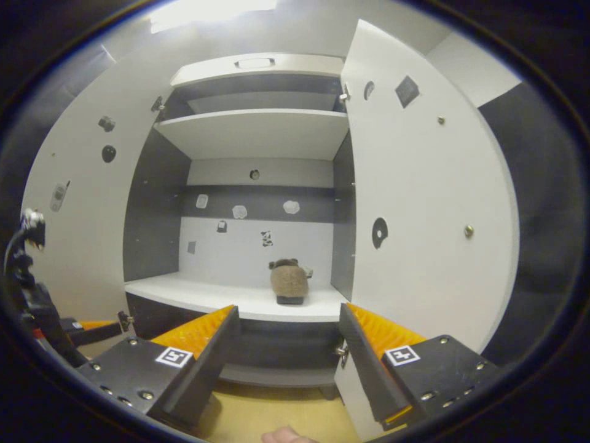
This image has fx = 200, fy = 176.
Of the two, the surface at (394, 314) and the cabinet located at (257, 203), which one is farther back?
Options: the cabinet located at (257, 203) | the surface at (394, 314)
the cabinet located at (257, 203)

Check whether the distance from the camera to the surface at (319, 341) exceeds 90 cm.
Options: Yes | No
No

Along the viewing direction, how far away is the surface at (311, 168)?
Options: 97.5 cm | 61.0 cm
61.0 cm

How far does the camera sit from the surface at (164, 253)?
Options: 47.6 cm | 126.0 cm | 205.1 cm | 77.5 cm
47.6 cm

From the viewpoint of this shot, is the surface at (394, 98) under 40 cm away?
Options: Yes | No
Yes

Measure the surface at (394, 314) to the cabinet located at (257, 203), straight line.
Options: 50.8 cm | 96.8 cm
50.8 cm

